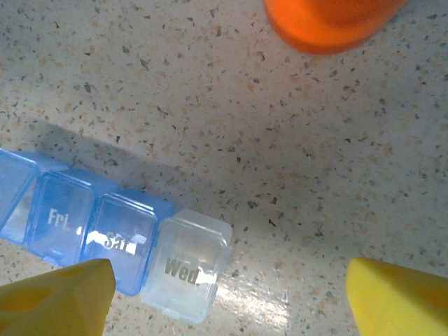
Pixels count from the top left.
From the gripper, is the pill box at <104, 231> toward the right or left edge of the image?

left

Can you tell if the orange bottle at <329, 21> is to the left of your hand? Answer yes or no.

no

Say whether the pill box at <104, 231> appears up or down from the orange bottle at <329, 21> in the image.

down

